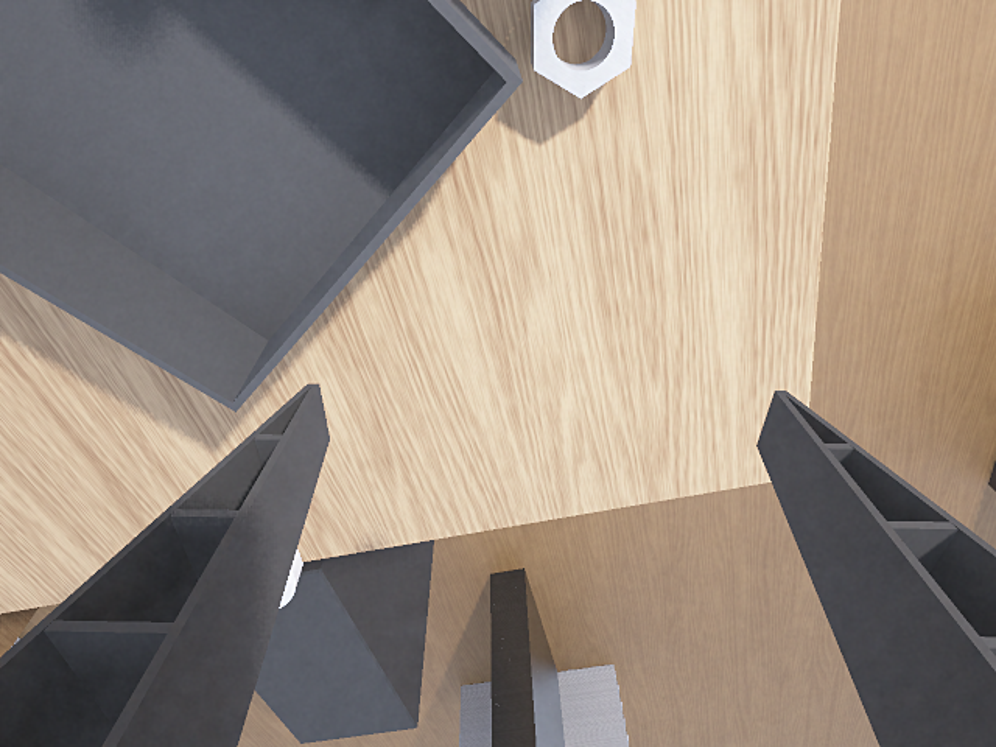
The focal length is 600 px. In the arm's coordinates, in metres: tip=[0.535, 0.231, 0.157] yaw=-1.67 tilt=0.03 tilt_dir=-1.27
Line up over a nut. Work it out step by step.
Nut: at (599, 63)
Where the gripper would land: (513, 184)
Gap right in the picture ≈ 0.033 m
Gap up in the picture ≈ 0.055 m
Picture right, in the arm's axes = (cos(yaw), sin(yaw)) = (cos(-1.67), sin(-1.67)) = (-0.099, -0.995)
Picture up, in the arm's axes = (-sin(yaw), cos(yaw)) = (0.995, -0.099)
Move = gap right × picture right + gap up × picture up = 0.033 × (-0.099, -0.995) + 0.055 × (0.995, -0.099) = (0.051, -0.038) m
New position = tip + move = (0.535, 0.231) + (0.051, -0.038) = (0.586, 0.193) m
Distance to move = √(0.051² + (-0.038)²) = 0.064 m
Lined up before moving (within 0.02 m)? 0.064 ≥ 0.02, so no
